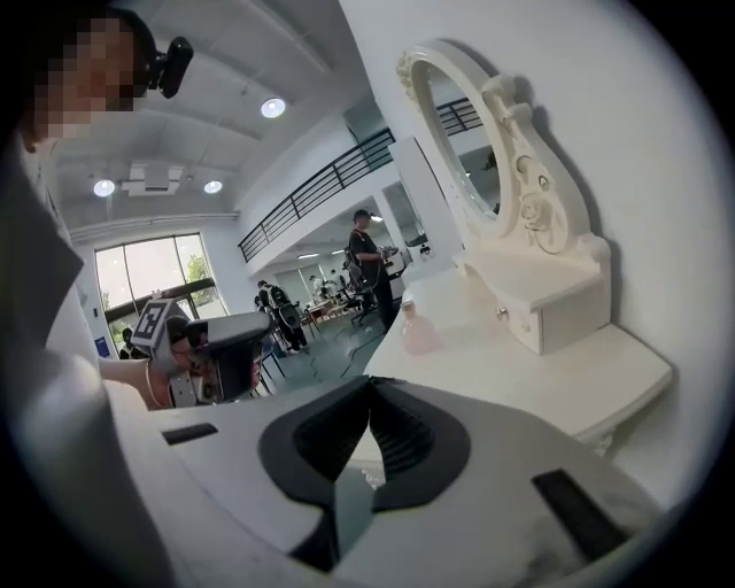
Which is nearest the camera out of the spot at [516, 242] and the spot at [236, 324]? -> Of the spot at [516, 242] and the spot at [236, 324], the one in front from the camera's view is the spot at [236, 324].
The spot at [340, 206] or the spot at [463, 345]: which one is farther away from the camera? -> Comparing how far the spot at [340, 206] and the spot at [463, 345] are from the camera, the farther is the spot at [340, 206].
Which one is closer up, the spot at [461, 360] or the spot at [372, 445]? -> Between the spot at [461, 360] and the spot at [372, 445], the one closer to the camera is the spot at [372, 445].
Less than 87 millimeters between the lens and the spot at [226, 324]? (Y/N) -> N
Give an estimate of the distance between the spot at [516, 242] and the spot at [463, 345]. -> The Euclidean distance from the spot at [516, 242] to the spot at [463, 345] measures 302 millimeters.
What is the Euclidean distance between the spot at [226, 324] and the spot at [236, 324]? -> The distance from the spot at [226, 324] to the spot at [236, 324] is 11 millimeters.
